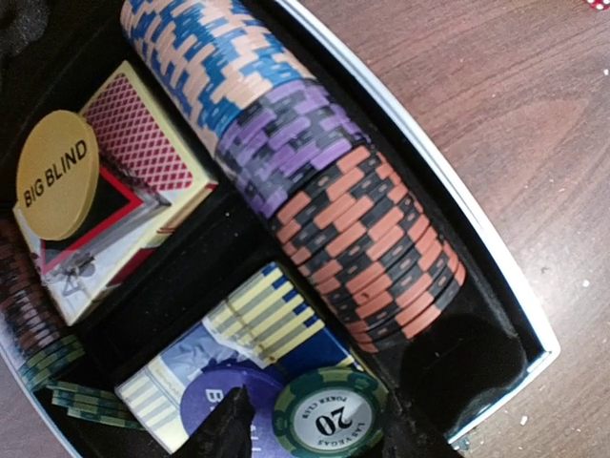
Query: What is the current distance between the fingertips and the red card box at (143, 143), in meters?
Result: 0.104 m.
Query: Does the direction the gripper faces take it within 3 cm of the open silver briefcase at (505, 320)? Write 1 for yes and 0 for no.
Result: 0
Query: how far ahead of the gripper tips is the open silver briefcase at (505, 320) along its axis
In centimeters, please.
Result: 1.0 cm.
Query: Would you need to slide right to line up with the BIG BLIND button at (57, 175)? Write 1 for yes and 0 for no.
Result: 0
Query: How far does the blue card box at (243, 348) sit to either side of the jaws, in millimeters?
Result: 24 mm left.
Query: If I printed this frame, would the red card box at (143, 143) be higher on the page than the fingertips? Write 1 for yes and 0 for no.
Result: 1.
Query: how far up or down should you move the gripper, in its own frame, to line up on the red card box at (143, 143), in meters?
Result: 0.076 m up.
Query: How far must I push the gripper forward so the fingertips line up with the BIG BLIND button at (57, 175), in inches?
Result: 0.9 in.
